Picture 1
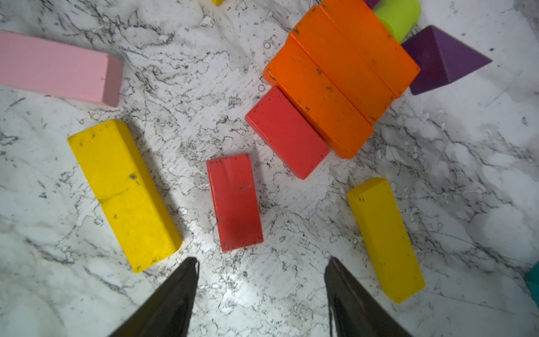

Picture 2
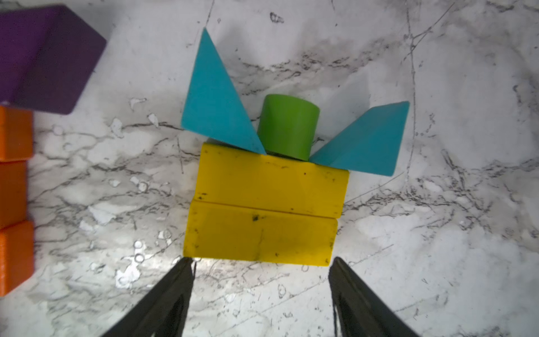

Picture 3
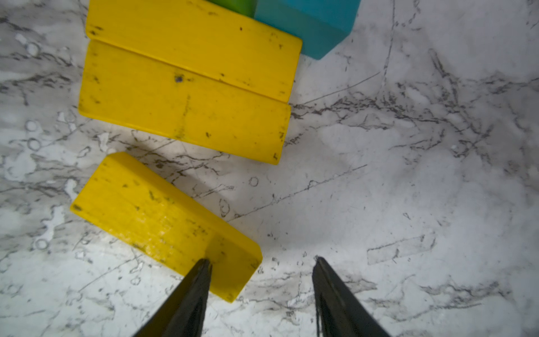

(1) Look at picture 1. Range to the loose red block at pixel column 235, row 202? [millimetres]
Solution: About 131 mm
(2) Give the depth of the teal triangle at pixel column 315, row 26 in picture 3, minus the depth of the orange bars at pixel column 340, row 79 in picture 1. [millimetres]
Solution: -57 mm
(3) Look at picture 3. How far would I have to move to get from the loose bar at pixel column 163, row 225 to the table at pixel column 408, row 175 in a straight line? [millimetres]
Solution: About 156 mm
